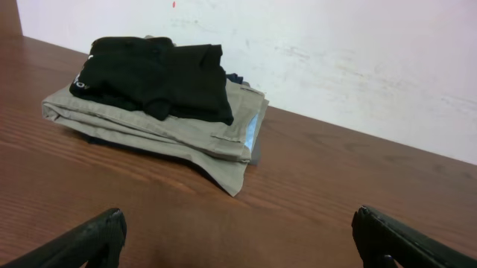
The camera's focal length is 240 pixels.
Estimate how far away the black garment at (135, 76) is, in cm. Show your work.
True span ≈ 20.4 cm
Edge pixels: (81, 72), (225, 83)
Span in pixels = √((225 − 81)² + (83 − 72)²) = 144 px
Distance = focal length × true span ÷ span in pixels = 240 × 20.4 ÷ 144 = 34.0 cm
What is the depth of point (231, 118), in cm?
39.2
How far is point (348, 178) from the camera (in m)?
0.44
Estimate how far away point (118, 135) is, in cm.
31.3
